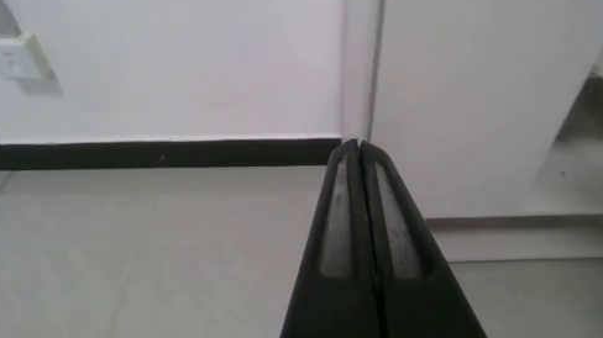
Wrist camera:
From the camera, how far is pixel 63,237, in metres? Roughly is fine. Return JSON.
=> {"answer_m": 0.81}
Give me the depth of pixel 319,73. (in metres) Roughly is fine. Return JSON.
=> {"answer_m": 0.78}
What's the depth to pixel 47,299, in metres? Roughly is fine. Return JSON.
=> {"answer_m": 0.72}
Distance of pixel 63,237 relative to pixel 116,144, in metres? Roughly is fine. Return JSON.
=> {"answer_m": 0.21}
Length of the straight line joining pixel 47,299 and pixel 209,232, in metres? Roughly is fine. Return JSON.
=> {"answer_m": 0.29}
